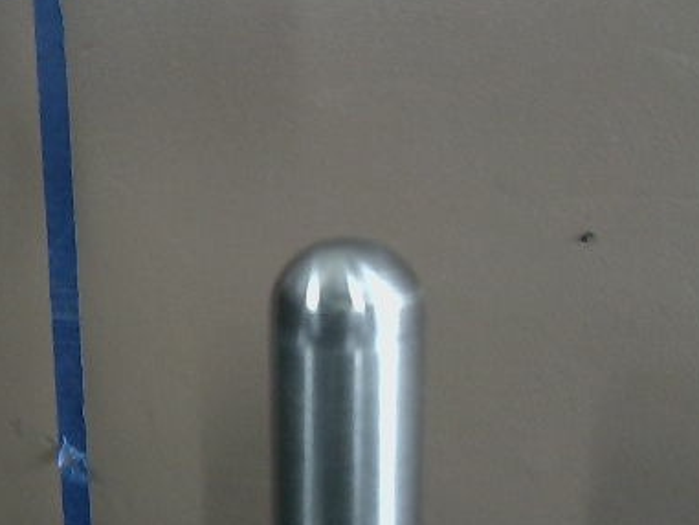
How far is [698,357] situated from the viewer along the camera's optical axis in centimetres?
18.0

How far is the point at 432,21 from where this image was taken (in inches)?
7.38

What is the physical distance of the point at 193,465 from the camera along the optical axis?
223 millimetres

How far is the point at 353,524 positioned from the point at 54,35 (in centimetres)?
14.5

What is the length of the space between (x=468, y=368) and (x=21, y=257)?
4.99 inches

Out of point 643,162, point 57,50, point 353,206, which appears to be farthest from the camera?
point 57,50

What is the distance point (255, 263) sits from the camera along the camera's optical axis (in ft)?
0.686

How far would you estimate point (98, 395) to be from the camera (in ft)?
0.757

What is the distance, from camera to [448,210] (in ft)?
0.630

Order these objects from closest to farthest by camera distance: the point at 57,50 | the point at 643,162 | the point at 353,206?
the point at 643,162 → the point at 353,206 → the point at 57,50

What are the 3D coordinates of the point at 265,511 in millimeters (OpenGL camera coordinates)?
(-22, -64, -218)

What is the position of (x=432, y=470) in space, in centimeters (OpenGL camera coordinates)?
(1.9, -4.8, -20.2)

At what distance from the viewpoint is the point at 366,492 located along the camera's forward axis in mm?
173

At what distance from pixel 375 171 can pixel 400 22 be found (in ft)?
0.110

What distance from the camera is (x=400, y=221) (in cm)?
19.6

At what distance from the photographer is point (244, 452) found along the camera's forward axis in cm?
21.8

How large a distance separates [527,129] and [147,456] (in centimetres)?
13.0

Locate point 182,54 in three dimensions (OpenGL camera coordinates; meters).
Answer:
(-0.041, 0.052, -0.208)

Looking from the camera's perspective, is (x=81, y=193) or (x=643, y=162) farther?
(x=81, y=193)

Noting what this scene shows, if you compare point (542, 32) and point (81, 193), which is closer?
point (542, 32)

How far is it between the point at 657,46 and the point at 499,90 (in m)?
0.032

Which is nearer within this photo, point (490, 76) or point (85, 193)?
point (490, 76)
